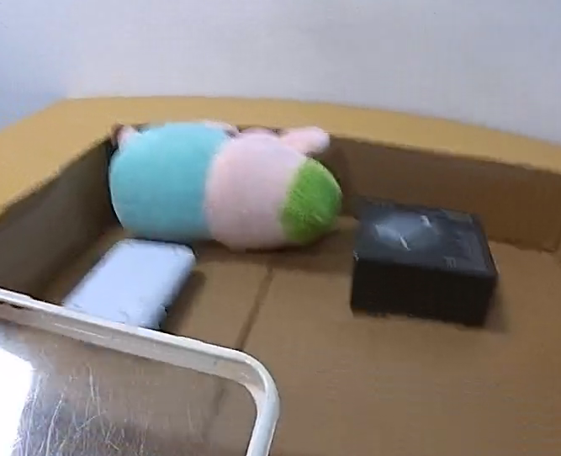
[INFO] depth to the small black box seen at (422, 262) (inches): 13.5
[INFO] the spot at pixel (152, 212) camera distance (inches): 16.1
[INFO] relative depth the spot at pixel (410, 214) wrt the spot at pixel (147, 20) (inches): -22.0
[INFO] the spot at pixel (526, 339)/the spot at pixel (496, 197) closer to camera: spot at pixel (526, 339)
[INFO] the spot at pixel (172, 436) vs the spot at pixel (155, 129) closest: spot at pixel (172, 436)
